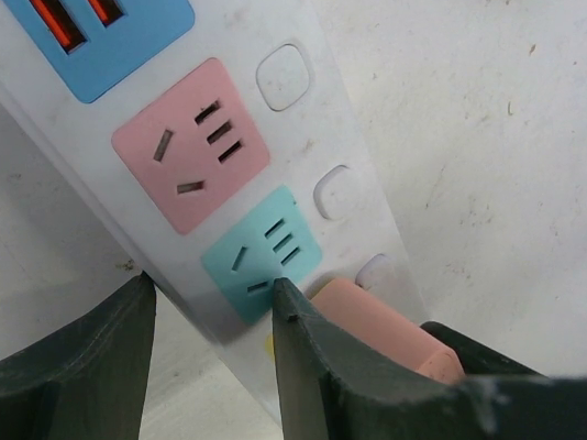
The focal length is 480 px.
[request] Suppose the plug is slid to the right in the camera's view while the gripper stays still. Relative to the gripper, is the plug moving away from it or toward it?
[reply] away from it
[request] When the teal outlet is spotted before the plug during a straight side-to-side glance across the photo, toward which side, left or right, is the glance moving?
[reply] right
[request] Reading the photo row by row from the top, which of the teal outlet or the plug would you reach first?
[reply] the teal outlet
